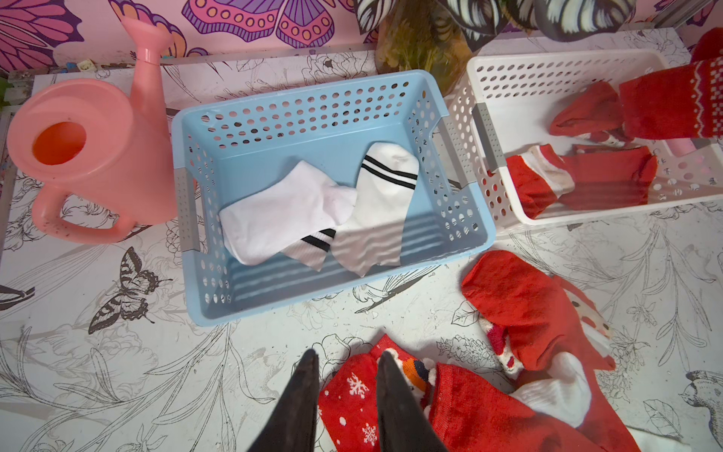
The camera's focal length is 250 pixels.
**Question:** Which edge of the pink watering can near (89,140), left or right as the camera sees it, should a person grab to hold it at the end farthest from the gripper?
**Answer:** left

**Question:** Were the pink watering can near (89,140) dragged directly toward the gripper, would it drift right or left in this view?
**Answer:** right

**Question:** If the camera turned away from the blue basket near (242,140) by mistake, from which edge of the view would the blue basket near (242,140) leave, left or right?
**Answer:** left

